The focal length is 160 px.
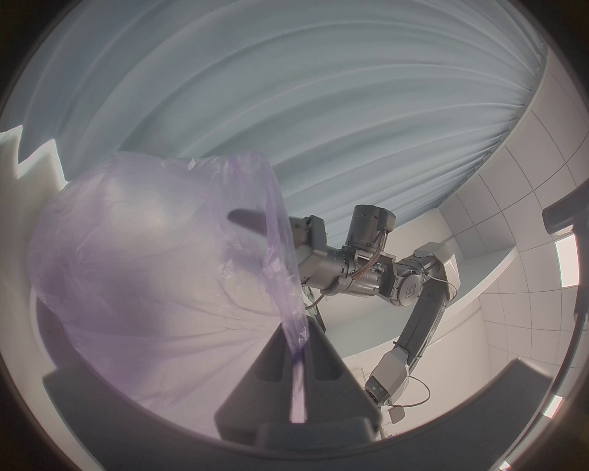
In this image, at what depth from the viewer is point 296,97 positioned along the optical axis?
33.4 cm

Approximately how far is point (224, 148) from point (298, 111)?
23.9cm

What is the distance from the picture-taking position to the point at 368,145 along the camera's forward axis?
554mm

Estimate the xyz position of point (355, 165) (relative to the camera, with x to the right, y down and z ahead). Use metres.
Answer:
(0.249, -0.292, 0.588)

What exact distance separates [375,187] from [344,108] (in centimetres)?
59.7

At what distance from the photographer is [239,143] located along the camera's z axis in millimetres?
401

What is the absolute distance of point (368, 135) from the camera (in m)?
0.531

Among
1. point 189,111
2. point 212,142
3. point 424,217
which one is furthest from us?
point 424,217

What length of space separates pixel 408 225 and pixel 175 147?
105.44 inches

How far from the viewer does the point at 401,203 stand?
4.125 ft

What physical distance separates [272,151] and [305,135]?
0.342 ft

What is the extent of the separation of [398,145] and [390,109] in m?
0.231

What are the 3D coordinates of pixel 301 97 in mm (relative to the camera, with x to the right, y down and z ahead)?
(19, -374, 339)

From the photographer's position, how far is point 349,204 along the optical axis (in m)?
0.970

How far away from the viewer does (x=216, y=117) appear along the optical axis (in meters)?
0.263

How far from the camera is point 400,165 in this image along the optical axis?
721mm

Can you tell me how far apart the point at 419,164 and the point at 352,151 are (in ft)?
1.868

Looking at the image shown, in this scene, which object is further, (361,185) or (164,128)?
(361,185)

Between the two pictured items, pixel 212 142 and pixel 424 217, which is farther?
pixel 424 217

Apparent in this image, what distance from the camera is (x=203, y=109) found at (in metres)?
0.249

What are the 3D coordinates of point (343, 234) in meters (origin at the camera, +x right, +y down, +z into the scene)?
(0.472, -0.023, 1.504)

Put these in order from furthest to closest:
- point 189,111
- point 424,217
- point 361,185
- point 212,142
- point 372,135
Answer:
1. point 424,217
2. point 361,185
3. point 372,135
4. point 212,142
5. point 189,111

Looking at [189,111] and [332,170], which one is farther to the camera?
[332,170]
